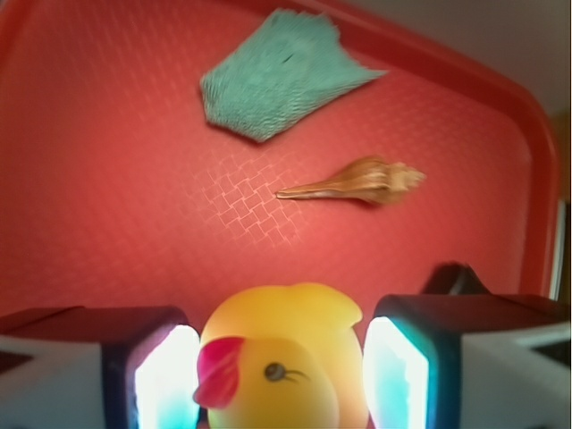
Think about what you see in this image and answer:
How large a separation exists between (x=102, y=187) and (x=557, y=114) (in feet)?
1.156

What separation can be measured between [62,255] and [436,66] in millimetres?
269

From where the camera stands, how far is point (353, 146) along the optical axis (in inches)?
7.56

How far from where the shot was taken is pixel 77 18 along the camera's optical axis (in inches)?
6.20

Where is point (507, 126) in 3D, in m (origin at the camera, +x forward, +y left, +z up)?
(0.224, -0.192, 0.075)

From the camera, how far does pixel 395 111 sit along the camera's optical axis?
0.657 feet

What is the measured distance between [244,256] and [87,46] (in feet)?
0.498

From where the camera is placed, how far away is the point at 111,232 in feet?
0.521

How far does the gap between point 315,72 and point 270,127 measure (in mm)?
47

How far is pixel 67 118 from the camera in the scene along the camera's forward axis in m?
0.156

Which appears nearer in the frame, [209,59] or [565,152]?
[209,59]

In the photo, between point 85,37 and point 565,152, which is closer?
point 85,37

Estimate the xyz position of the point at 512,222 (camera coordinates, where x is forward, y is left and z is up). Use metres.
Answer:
(0.220, -0.191, -0.003)

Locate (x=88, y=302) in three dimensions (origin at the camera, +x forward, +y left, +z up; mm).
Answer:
(155, 99, -45)

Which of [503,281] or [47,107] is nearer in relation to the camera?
[47,107]

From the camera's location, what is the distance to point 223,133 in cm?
17.4

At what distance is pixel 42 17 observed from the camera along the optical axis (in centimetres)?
15.3

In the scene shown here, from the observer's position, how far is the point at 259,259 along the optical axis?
175mm

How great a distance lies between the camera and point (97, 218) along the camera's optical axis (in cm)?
15.8

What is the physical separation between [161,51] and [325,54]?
100 mm
